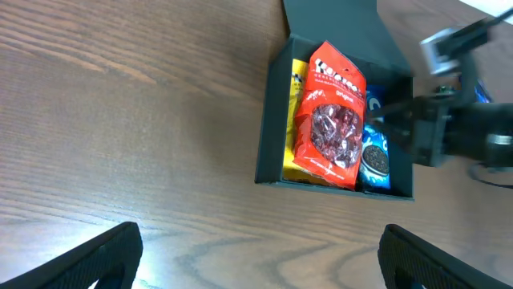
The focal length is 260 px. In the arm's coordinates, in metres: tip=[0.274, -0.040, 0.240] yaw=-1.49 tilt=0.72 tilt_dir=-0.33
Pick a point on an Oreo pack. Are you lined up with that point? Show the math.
Oreo pack: at (374, 172)
Where the gripper would land if lowered vertically: (192, 207)
Offset right in the image ≈ 0.240 m
Offset up in the image ≈ 0.048 m
Image right, in the arm's axes = (cos(yaw), sin(yaw)) = (cos(-1.49), sin(-1.49)) = (0.081, -0.997)
Image up, in the arm's axes = (-sin(yaw), cos(yaw)) = (0.997, 0.081)
Move = offset right · image right + offset up · image up = 0.240 · (0.081, -0.997) + 0.048 · (0.997, 0.081) = (0.067, -0.235) m
Goal = tip + move = (0.274, -0.040) + (0.067, -0.235) = (0.341, -0.275) m
Length of the move = √(0.067² + (-0.235)²) = 0.244 m
Lined up (within 0.02 m)? 0.244 ≥ 0.02, so no
